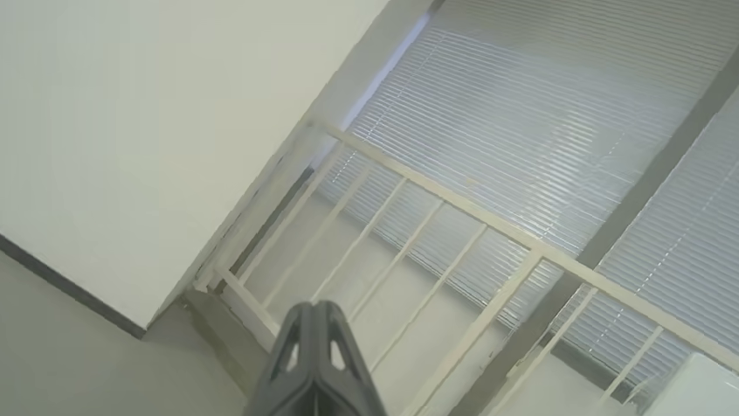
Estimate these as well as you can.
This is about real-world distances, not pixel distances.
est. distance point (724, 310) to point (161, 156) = 1525 millimeters.
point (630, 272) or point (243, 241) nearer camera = Point (630, 272).
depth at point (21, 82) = 1026 millimeters.
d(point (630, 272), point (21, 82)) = 1705 millimeters.
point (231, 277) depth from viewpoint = 1527 millimeters.
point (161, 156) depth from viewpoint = 1141 millimeters.
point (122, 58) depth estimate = 1087 millimeters.
